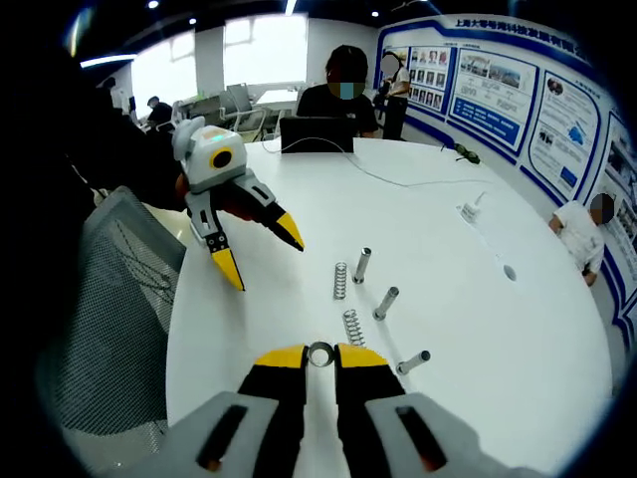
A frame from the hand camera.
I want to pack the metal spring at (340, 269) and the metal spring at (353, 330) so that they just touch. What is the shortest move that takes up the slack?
approximately 1.9 centimeters
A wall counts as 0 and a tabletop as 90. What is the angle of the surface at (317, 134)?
approximately 13 degrees
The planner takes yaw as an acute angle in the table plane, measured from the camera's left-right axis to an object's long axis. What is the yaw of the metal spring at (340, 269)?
approximately 82 degrees
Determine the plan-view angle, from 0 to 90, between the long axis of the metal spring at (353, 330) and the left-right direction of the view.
approximately 79 degrees
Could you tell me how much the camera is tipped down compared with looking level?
approximately 44 degrees
